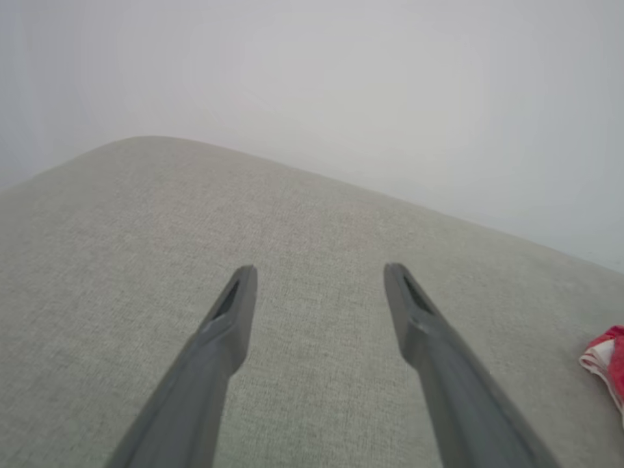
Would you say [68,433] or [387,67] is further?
[387,67]

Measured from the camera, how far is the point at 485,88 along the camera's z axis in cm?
49.8

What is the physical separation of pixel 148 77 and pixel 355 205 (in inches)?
18.38

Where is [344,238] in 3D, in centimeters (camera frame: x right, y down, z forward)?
(3.2, 0.3, 31.1)

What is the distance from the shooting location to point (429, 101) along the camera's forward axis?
1.715 ft

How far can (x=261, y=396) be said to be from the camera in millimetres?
180

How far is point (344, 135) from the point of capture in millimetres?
576

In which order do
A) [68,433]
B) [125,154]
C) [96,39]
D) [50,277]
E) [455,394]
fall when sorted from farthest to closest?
[96,39]
[125,154]
[50,277]
[68,433]
[455,394]

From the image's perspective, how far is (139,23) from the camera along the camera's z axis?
1.697 ft

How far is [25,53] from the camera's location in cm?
56.8

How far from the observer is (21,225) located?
9.98 inches

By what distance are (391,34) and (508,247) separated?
1.176 ft

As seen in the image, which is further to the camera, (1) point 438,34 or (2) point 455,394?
(1) point 438,34

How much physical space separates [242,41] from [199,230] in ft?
1.28

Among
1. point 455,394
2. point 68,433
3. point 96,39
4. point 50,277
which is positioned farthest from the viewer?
point 96,39

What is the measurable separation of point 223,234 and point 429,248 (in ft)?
0.67

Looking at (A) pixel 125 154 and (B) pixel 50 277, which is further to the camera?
(A) pixel 125 154

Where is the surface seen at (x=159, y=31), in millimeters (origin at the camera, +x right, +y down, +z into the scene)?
(-256, -341, 523)

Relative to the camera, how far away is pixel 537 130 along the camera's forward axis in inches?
20.62

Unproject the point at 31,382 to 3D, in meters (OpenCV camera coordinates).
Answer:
(-0.144, 0.076, 0.164)

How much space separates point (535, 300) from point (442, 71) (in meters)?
0.38

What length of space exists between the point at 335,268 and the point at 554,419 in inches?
7.14

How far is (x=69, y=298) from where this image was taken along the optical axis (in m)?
0.20
